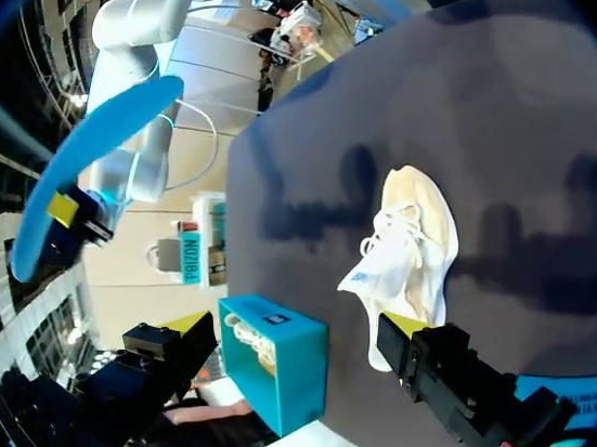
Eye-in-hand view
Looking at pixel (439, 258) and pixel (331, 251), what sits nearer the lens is pixel (439, 258).
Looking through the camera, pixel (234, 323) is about 63.9 centimeters away.
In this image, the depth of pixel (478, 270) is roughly 24.0 centimeters.
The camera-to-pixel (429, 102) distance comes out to 29.5 centimeters.
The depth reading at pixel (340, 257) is 45.6 centimeters.
